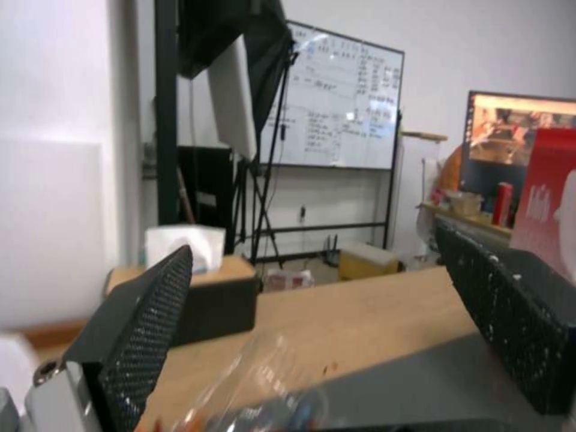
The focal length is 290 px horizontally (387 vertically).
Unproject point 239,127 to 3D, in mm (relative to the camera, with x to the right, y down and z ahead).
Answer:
(-182, -264, 1119)

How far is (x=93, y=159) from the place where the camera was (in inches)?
16.41

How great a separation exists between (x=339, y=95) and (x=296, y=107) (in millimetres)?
442

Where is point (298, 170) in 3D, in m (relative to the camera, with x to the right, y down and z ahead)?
(0.114, -0.354, 2.833)

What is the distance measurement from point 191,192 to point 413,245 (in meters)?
2.333

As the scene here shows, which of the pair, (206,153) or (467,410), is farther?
(206,153)

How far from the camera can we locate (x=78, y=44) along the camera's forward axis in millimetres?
424

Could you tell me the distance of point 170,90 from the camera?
60.3 cm

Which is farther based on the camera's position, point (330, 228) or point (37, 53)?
point (330, 228)

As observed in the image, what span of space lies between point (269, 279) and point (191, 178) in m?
1.065

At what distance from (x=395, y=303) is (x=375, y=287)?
7.2 cm

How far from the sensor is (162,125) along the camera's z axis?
2.005 feet

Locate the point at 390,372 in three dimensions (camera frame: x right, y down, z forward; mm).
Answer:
(159, 175, 445)

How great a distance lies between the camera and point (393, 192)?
3.125m

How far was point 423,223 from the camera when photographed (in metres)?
2.242

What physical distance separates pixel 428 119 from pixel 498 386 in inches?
127.24

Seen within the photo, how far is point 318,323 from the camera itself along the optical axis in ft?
1.809

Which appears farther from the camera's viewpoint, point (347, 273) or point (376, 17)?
point (376, 17)

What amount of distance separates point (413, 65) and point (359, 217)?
1315 millimetres

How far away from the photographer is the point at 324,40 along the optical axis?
2455 millimetres

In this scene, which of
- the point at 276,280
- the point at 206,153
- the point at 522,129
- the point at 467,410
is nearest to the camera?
the point at 467,410

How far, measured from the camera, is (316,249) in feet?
10.167

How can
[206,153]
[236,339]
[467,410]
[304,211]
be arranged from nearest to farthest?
[467,410]
[236,339]
[206,153]
[304,211]
